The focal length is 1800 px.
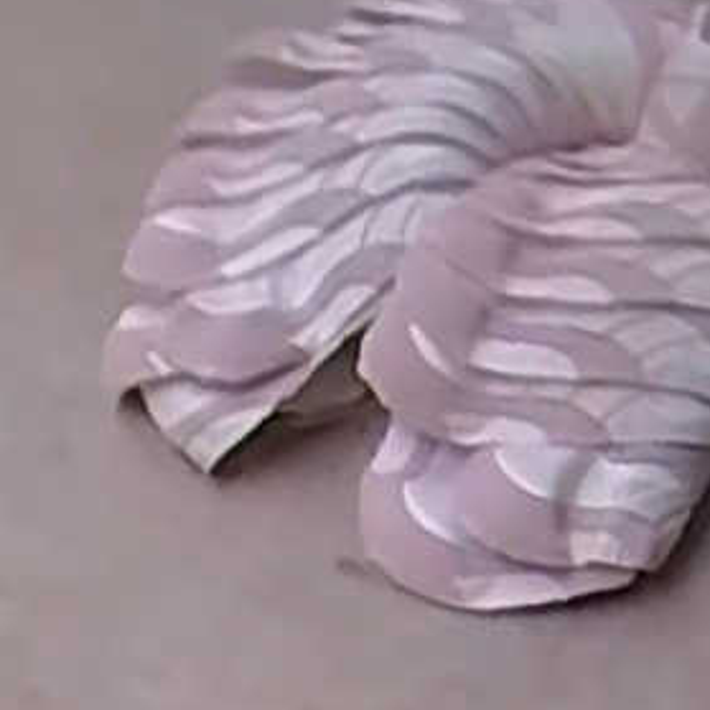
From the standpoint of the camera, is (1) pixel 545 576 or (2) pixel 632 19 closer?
(1) pixel 545 576

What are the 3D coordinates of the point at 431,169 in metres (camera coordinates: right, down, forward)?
(0.044, -0.104, 1.035)

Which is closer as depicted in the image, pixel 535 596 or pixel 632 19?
pixel 535 596

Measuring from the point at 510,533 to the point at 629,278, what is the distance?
0.150m

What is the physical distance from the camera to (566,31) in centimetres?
104.9

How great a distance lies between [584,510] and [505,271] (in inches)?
5.33

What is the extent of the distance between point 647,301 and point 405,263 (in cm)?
12.9

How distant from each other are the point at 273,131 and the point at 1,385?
0.217 meters

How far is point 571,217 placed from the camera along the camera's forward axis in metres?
0.984

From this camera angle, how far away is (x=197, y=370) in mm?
1000

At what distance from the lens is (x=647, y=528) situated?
36.61 inches

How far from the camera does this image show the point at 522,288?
95.8 cm

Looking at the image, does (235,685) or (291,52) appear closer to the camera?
(235,685)

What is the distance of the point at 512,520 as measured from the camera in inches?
36.70

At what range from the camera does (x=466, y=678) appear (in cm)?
91.0

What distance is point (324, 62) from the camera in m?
1.087

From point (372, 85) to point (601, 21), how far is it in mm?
137

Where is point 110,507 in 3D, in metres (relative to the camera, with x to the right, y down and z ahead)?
(-0.135, 0.085, 1.010)

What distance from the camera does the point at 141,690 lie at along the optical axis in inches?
36.76

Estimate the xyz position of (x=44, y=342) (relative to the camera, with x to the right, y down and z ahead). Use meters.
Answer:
(-0.183, -0.006, 1.093)

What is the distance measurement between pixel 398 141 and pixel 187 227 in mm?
129
